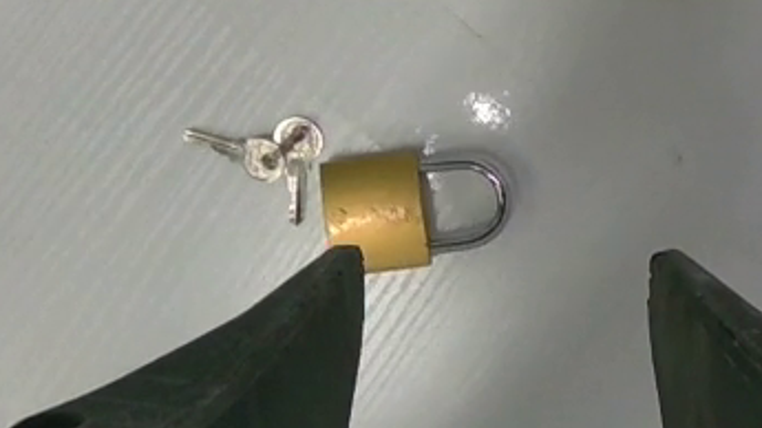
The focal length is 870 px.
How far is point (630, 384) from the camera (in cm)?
28.3
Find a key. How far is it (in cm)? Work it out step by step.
Pixel: (259, 153)
Edge pixels: (209, 132), (284, 170)
Span in pixels = √((284 − 209)² + (170 − 132)²) = 84 px
Physical span ≈ 2.7 cm
Distance = focal length × physical span / span in pixels = 870 × 2.7 / 84 = 28.0 cm
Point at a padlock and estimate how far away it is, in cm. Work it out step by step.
Pixel: (372, 195)
Edge pixels: (324, 217), (509, 200)
Span in pixels = √((509 − 324)² + (217 − 200)²) = 186 px
Physical span ≈ 5.8 cm
Distance = focal length × physical span / span in pixels = 870 × 5.8 / 186 = 27.1 cm
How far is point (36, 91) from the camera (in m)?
0.279
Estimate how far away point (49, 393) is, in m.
0.289
